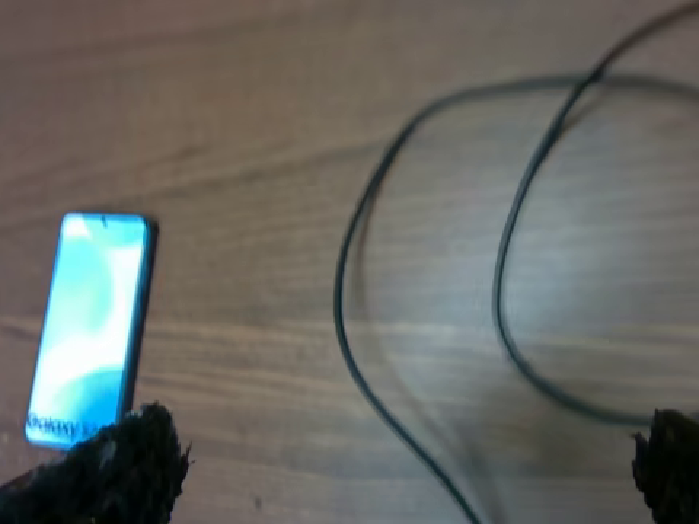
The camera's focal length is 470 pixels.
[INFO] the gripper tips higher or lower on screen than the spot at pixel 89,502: higher
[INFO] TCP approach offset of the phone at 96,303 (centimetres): 21.0
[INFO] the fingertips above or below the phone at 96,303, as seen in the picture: below
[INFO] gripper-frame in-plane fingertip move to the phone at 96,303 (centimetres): left 22.7, then down 9.1
